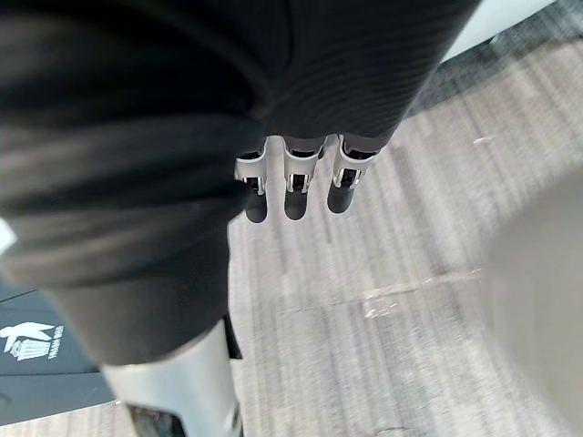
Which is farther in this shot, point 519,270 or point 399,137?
point 399,137

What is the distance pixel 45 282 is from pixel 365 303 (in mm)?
571

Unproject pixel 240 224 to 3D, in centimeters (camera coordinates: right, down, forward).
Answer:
(-11.8, -1.4, 77.7)

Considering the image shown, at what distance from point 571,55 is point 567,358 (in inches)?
23.22

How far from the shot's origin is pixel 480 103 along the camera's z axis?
59.4 centimetres

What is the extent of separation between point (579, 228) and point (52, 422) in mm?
1408

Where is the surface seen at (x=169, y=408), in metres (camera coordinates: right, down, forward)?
(-0.026, 0.042, 0.064)

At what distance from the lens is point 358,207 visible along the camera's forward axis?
0.639 m

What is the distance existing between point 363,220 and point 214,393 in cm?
58.9

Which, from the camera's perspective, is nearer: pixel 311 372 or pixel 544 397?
pixel 544 397

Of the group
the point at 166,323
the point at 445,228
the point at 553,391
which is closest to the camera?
the point at 166,323

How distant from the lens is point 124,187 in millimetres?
49

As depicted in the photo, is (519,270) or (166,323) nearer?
(166,323)

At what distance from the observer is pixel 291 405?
0.560 m

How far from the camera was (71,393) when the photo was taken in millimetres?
606

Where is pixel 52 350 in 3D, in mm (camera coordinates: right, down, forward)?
(-486, 258, 580)

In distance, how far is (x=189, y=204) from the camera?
0.056m

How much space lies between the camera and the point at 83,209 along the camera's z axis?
1.92 inches

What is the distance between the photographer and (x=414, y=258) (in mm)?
550

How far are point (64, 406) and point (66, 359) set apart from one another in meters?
0.104

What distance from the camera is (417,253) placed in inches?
21.65

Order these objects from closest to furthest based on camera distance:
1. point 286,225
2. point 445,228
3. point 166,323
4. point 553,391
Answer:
point 166,323 < point 553,391 < point 445,228 < point 286,225

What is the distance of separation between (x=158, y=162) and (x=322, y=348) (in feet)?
1.938
